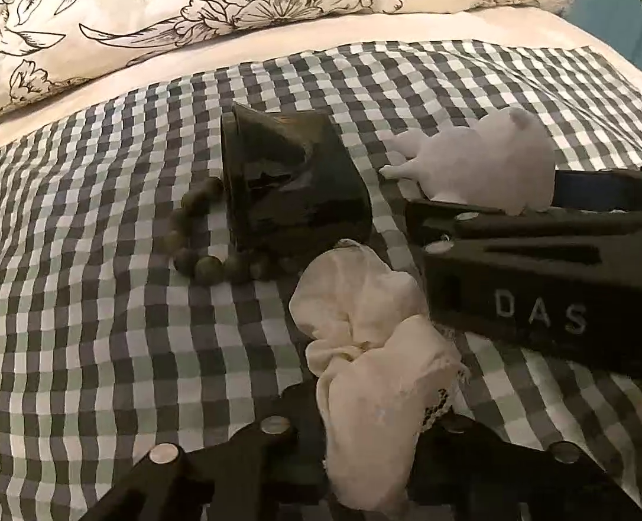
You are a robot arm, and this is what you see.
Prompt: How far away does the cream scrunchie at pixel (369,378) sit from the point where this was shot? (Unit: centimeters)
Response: 8.3 centimeters.

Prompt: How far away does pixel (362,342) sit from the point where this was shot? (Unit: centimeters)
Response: 10.0 centimeters.

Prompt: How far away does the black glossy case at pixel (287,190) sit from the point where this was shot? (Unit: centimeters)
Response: 12.3 centimeters.

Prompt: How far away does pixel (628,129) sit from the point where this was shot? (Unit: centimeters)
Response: 19.4 centimeters.

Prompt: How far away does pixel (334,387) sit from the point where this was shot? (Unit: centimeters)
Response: 8.7 centimeters.

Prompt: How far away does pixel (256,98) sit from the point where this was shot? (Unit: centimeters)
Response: 21.6 centimeters.

